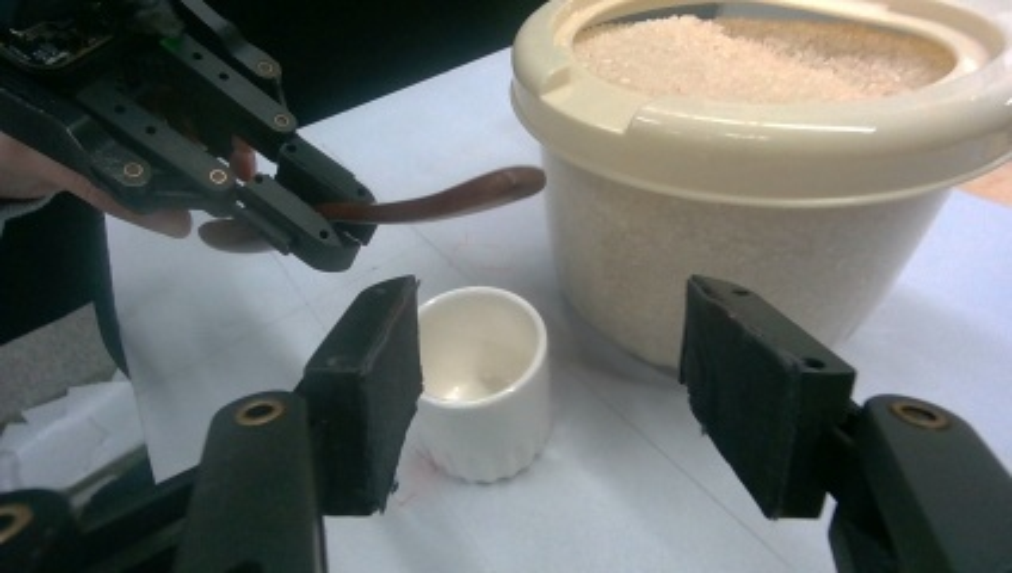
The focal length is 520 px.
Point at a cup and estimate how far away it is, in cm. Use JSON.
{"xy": [483, 378], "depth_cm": 27.0}
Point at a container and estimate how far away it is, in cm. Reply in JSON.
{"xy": [764, 177], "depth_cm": 15.6}
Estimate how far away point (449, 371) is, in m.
0.257
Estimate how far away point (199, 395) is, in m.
0.292
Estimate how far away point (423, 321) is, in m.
0.228
